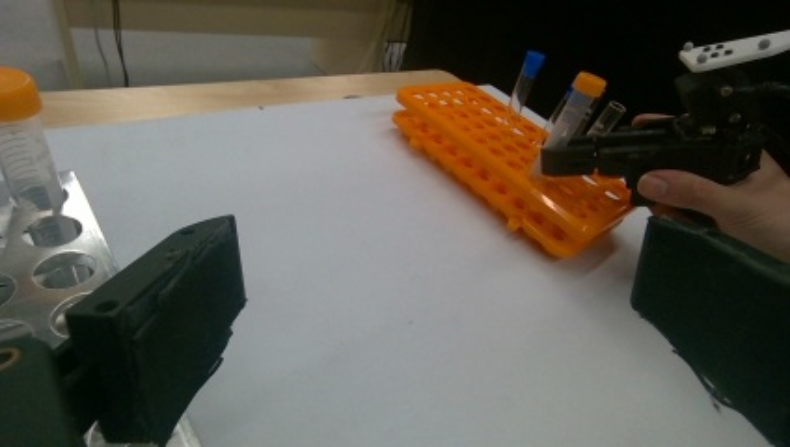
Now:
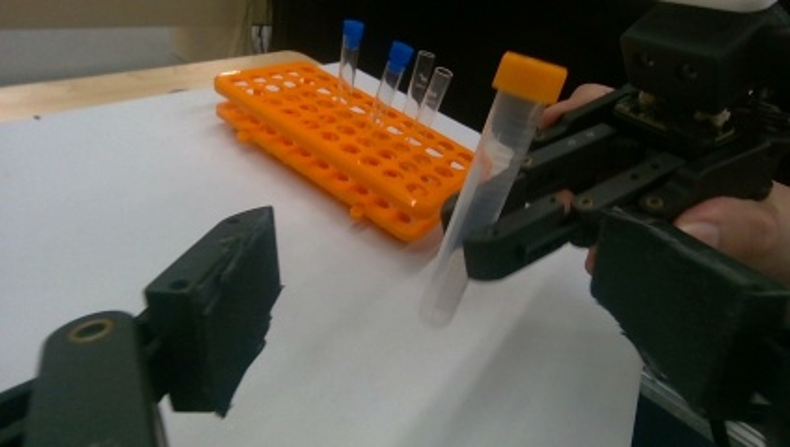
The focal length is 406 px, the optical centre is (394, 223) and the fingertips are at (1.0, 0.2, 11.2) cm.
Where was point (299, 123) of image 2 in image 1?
[469, 137]
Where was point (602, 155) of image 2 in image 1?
out of view
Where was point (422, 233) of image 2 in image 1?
[573, 252]
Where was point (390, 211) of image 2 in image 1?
[544, 227]
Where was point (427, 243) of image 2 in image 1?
[577, 262]
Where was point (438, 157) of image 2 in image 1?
[593, 185]
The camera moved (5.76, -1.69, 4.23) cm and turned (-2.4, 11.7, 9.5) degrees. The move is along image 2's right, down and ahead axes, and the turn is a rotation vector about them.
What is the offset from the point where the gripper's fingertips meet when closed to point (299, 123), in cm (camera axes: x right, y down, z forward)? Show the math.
Same point in image 1: (469, 137)
Lens distortion: small
Corrected for the turn = (469, 137) rotated by (2.4, -11.7, -9.5) degrees = (369, 116)
Shift in x = 369 − 299 = 70 px
Pixels from centre = 369 − 394 = -25 px
Depth = (focal length × move right − pixels from centre × move ahead) / shift = (406 × 5.76 − (-25) × 4.23) / 70 = (2338.56 − (-105.75)) / 70 = 2444.31 / 70 = 34.9 cm
Right of the camera = (x − centre x) × depth / focal length = (299 − 394) × 34.9 / 406 = -8.2 cm
Down from the camera = (y − centre y) × depth / focal length = (123 − 223) × 34.9 / 406 = -8.6 cm
Offset = (right, down, depth) − fingertips = (-8.2, -8.6, 34.9) − (1.0, 0.2, 11.2) = (-9.2, -8.8, 23.7) cm
Between the fingers? no
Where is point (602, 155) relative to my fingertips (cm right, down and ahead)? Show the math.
Same point in image 1: out of view, so can't triangulate
Estimated depth ≈ 18.4 cm
Right of the camera = (x − centre x) × depth / focal length = (602 − 394) × 18.4 / 406 = 9.4 cm
Down from the camera = (y − centre y) × depth / focal length = (155 − 223) × 18.4 / 406 = -3.1 cm
Offset = (right, down, depth) − fingertips = (9.4, -3.1, 18.4) − (1.0, 0.2, 11.2) = (8.4, -3.3, 7.2) cm
Between the fingers? no
